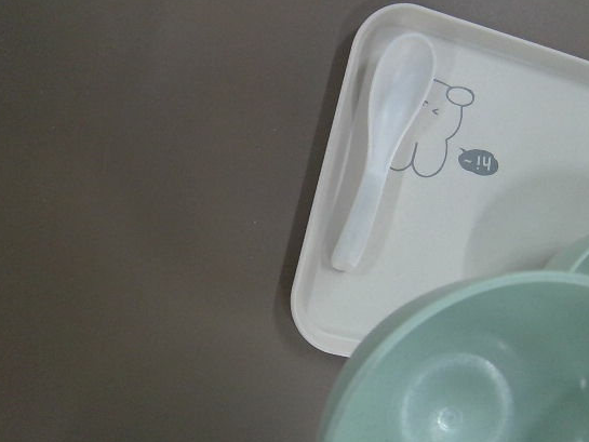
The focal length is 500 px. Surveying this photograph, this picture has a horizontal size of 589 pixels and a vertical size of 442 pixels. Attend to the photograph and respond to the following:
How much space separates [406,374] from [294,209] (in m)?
0.145

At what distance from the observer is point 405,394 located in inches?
7.76

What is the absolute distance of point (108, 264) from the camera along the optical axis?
29.9 cm

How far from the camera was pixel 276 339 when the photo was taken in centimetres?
31.9

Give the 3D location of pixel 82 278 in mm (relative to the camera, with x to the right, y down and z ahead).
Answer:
(-126, 34, 297)

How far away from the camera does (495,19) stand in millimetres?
331

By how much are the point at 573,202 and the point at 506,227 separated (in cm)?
5.2

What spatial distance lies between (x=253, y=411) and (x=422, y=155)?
0.197 meters

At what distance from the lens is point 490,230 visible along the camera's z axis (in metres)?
0.338

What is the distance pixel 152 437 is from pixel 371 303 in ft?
0.528

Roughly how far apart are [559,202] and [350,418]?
24.2 cm

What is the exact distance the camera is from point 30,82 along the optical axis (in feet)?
0.937

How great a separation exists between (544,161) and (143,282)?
27.3cm

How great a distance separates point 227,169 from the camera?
0.308 metres

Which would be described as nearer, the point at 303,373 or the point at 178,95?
the point at 178,95

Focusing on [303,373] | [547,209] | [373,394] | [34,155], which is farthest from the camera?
[547,209]

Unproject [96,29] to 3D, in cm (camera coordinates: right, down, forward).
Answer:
(-11.5, -11.1, 29.0)

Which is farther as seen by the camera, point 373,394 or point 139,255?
point 139,255

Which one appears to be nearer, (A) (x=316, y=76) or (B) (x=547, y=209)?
(A) (x=316, y=76)

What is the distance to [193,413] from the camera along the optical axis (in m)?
0.313

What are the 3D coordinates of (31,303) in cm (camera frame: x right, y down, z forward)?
(-15.5, 4.9, 29.3)

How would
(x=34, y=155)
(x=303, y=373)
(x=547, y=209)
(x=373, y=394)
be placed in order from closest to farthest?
(x=373, y=394)
(x=34, y=155)
(x=303, y=373)
(x=547, y=209)

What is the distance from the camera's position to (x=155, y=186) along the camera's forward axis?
0.301 meters
